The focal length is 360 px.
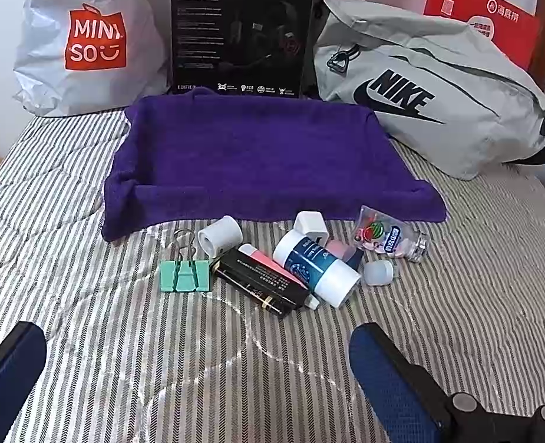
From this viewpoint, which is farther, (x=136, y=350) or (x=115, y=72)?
(x=115, y=72)

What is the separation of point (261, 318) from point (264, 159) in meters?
0.216

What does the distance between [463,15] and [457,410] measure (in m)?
0.625

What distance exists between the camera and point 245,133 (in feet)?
1.561

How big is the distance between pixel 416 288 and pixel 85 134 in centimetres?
45.5

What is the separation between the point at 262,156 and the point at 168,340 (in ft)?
0.857

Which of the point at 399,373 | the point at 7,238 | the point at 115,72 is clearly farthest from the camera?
the point at 115,72

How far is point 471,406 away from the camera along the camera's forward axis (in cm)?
7.2

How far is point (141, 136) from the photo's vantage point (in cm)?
40.3

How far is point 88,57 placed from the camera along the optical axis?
397mm

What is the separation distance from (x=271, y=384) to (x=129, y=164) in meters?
0.251

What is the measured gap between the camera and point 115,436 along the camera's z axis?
0.199 metres

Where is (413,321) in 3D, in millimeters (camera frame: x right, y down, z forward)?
(132, 89, 306)

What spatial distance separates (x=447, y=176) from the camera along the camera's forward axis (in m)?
0.493

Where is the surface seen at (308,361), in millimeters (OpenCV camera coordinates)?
(31, 107, 266)

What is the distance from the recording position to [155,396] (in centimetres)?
22.7

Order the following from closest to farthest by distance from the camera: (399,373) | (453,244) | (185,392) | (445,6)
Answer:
(399,373)
(185,392)
(453,244)
(445,6)

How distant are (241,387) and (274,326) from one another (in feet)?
0.195

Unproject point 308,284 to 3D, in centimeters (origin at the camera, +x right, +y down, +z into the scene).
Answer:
(3.1, 5.2, 30.1)

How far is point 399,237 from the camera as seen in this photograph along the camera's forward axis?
1.130ft

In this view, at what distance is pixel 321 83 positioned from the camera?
56.1 cm

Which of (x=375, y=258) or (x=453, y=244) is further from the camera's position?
(x=453, y=244)

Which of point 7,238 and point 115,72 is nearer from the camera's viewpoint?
point 7,238
